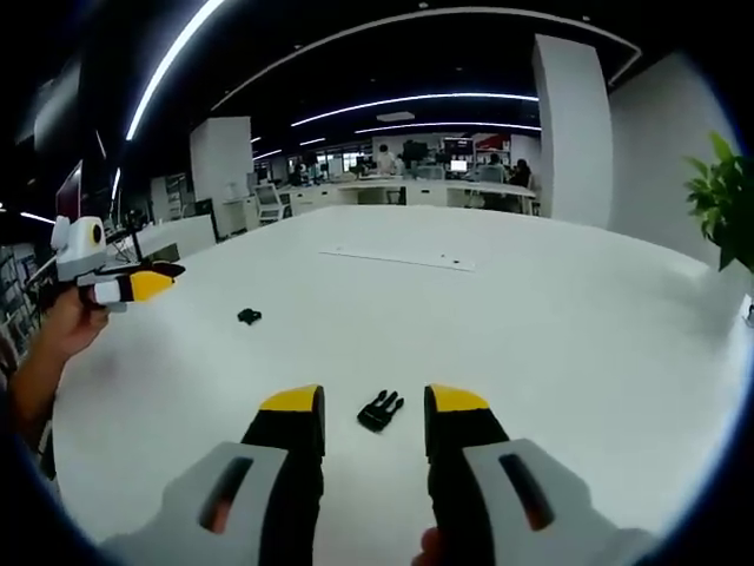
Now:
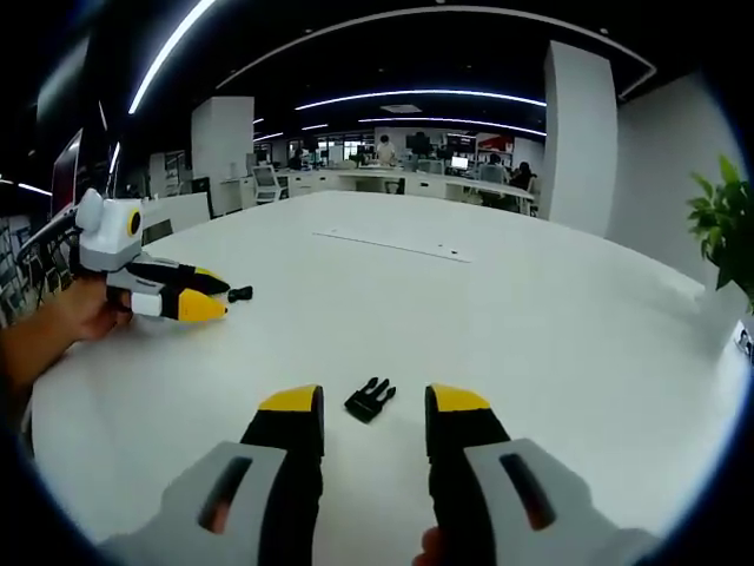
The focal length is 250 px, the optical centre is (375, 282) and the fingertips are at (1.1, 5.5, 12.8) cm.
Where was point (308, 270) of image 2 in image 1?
[313, 290]
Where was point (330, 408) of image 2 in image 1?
[343, 420]
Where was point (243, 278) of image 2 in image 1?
[250, 301]
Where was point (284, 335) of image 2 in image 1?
[292, 353]
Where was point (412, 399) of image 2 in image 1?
[418, 408]
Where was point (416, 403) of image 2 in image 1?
[422, 412]
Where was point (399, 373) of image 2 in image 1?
[404, 382]
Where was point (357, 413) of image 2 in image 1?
[368, 424]
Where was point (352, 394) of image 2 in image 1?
[364, 407]
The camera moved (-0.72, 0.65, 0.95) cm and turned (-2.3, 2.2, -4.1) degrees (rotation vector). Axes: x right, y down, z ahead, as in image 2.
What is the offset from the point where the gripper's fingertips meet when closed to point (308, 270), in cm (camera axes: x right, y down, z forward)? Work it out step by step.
In image 1: (313, 290)
Lens distortion: small
With the camera's turn undone = (313, 290) rotated by (2.3, -2.2, 4.1) degrees = (303, 275)
Disparity in x = 303 − 308 = -5 px, too small to triangulate
Depth ≈ 32.2 cm
Right of the camera ≈ -8.9 cm
Down from the camera ≈ -1.5 cm
From the fingertips = (right, down, depth) − fingertips = (-8.9, -1.5, 32.2) − (1.1, 5.5, 12.8) = (-10.0, -7.0, 19.4) cm
Is that point where the fingertips would close? no
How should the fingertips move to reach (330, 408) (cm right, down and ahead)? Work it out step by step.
In image 1: (343, 420)
Lens distortion: too large to triangulate
Depth ≈ 14.1 cm
Right of the camera ≈ -2.8 cm
Down from the camera ≈ 7.9 cm
From the fingertips = (right, down, depth) − fingertips = (-2.8, 7.9, 14.1) − (1.1, 5.5, 12.8) = (-3.9, 2.4, 1.3) cm
Is that point where the fingertips would close? no
